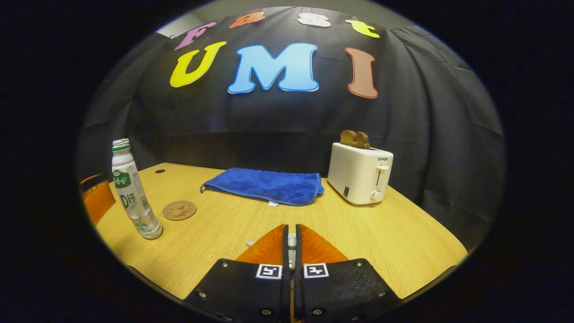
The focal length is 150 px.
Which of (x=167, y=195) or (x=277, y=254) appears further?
(x=167, y=195)

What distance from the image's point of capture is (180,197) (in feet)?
0.99

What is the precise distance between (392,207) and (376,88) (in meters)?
0.58

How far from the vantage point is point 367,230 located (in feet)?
0.75

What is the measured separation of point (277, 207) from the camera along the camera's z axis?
33.0cm

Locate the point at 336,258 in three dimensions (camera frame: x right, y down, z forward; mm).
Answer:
(35, 74, 77)

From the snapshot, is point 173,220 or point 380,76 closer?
point 173,220

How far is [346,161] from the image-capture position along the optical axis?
38.3cm

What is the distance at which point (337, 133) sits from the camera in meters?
0.54

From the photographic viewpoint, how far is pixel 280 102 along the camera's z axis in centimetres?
50.1

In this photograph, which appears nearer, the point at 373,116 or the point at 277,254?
the point at 277,254

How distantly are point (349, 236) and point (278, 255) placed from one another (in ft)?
0.63

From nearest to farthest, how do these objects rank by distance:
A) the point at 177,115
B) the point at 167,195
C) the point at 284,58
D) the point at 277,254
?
the point at 277,254 < the point at 167,195 < the point at 284,58 < the point at 177,115

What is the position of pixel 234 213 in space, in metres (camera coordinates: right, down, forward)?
(-0.116, 0.118, 0.281)

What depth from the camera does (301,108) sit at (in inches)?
19.98

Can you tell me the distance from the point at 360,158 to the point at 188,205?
435mm

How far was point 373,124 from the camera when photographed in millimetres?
530

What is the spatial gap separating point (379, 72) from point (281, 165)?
71.9 cm

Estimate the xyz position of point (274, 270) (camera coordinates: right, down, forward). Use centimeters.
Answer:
(-0.8, 7.0, 6.2)

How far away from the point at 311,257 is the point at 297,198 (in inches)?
10.54

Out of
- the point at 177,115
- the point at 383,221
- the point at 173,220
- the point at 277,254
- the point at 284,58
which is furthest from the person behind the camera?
the point at 177,115

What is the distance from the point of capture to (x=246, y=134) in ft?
1.76

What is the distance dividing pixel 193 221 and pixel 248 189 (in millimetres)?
181
